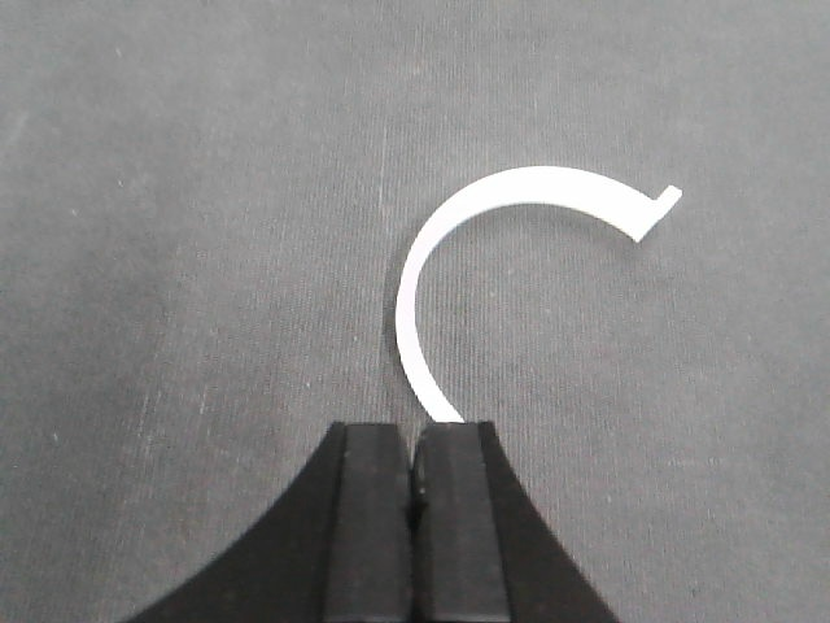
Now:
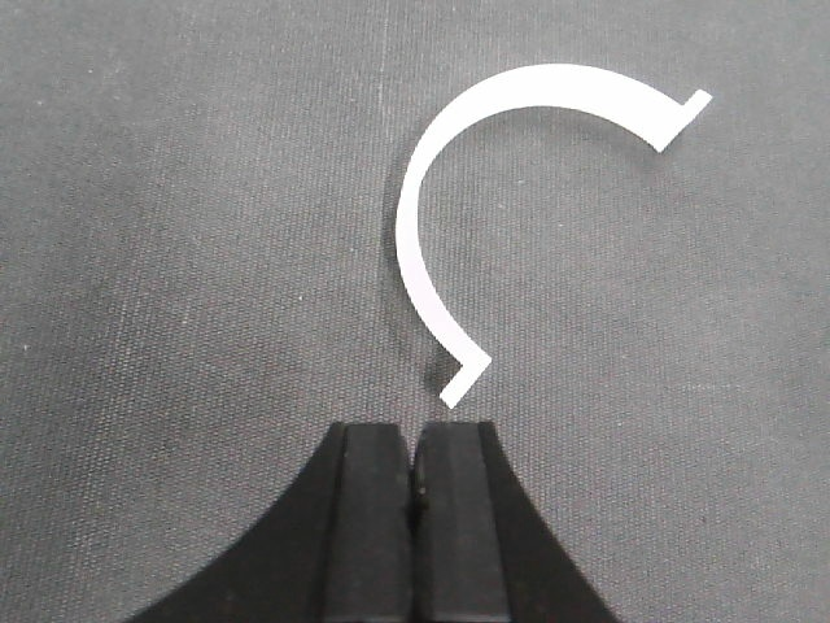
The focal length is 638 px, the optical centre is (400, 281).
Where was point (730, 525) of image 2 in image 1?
[720, 597]
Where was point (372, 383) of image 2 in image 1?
hidden
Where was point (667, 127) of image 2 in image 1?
[643, 220]
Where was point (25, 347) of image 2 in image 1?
[55, 436]
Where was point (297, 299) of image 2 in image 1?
[305, 385]
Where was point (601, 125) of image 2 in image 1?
[581, 218]
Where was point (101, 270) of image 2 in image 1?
[126, 364]
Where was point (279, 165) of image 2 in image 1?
[289, 262]
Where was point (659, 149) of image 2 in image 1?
[637, 240]
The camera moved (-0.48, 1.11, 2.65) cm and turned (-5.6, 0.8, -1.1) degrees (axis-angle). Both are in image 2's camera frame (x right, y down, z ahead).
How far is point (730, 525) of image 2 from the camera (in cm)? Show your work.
Match in image 1: (720, 597)
Lens distortion: small
Corrected for the turn = (720, 597) rotated by (5.6, -0.8, 1.1) degrees = (691, 527)
Shift in x = 691 - 730 = -39 px
Pixels from centre = 691 - 400 = 291 px
Depth = (focal length · move right - pixels from centre · move ahead) / shift = (638 · (-0.48) - 291 · 2.65) / (-39) = (-306.24 - 771.15) / (-39) = -1077.39 / (-39) = 27.6 cm
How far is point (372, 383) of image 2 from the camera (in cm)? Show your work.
Match in image 1: hidden, so can't triangulate
Estimated depth ≈ 27.4 cm
